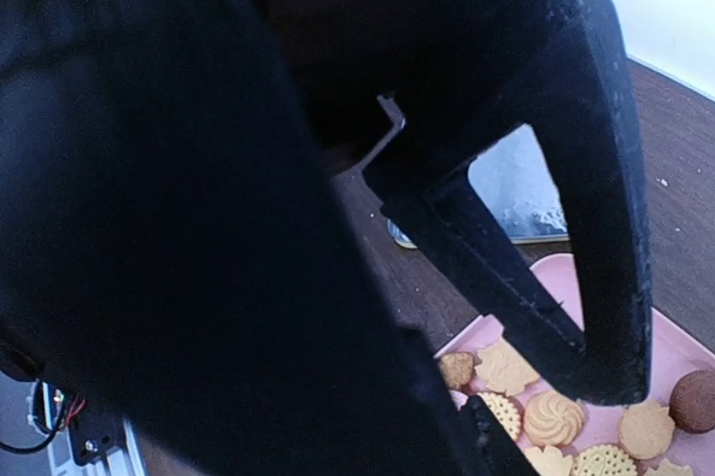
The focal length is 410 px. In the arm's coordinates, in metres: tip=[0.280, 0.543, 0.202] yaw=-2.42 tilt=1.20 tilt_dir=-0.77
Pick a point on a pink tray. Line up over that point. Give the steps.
Pink tray: at (708, 450)
Where the gripper would land: (455, 472)
Error right in the picture ≈ 0.171 m
Error up in the picture ≈ -0.024 m, after correcting for the viewing angle (in raw pixels, the point is above the landing spot)
Picture right, in the arm's axes = (cos(yaw), sin(yaw)) = (cos(-2.42), sin(-2.42)) = (-0.751, -0.661)
Picture up, in the arm's axes = (-sin(yaw), cos(yaw)) = (0.661, -0.751)
Move = error right * picture right + error up * picture up = 0.171 * (-0.751, -0.661) + (-0.024) * (0.661, -0.751) = (-0.144, -0.095) m
Target = tip + move = (0.280, 0.543) + (-0.144, -0.095) = (0.136, 0.448) m
Length of the move = sqrt((-0.144)^2 + (-0.095)^2) = 0.173 m
Lined up to begin with (within 0.02 m)? 0.173 >= 0.02, so no
